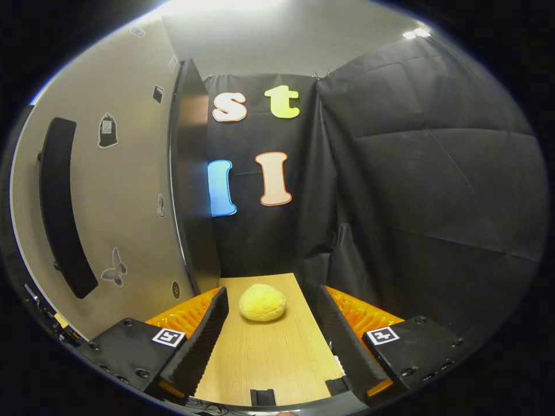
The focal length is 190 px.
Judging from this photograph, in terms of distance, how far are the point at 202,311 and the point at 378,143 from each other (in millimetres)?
739

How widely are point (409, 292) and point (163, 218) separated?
0.769 metres

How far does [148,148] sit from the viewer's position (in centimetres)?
23.9

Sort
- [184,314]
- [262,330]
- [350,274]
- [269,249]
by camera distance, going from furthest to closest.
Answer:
1. [269,249]
2. [350,274]
3. [262,330]
4. [184,314]

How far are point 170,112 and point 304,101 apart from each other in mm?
841

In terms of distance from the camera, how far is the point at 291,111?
0.889 meters

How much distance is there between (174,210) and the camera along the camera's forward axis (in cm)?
34.5

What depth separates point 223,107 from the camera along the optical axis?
2.692 ft

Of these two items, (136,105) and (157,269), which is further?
(157,269)

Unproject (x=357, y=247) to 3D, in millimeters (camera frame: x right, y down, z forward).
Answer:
(383, 209, 812)

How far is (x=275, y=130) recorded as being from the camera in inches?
34.84

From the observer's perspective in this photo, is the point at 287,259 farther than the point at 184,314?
Yes

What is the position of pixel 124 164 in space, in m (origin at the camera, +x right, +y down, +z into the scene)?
(-0.200, -0.066, 0.176)

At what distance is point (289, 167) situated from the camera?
2.985 feet

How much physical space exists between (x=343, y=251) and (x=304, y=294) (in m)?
0.361

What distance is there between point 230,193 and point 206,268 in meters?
0.477

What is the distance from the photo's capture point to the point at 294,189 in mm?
925

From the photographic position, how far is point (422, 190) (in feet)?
1.461

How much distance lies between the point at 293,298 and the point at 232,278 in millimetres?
318

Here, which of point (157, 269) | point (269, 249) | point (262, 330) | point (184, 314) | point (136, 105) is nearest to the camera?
point (184, 314)

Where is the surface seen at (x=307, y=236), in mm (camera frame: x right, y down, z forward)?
(158, 164, 943)

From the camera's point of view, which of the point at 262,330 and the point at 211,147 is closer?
the point at 262,330

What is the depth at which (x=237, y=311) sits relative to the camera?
0.540m
